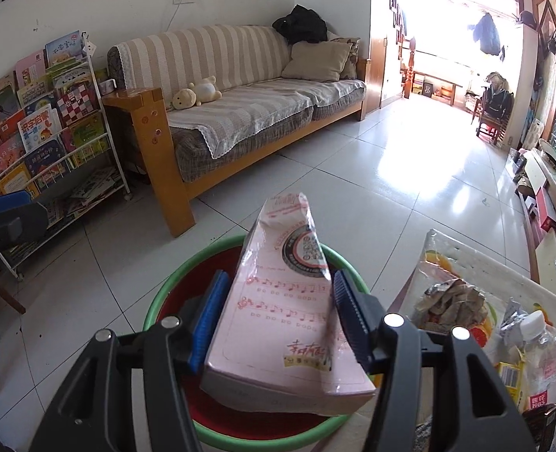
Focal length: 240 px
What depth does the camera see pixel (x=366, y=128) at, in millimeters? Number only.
1784
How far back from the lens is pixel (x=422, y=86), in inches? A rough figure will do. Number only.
126
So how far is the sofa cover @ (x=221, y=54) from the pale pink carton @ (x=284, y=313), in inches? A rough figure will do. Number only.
61
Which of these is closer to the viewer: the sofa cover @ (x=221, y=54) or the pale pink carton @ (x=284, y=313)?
pale pink carton
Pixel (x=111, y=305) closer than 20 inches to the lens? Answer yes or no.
no
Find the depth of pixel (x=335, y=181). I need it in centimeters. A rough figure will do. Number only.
120
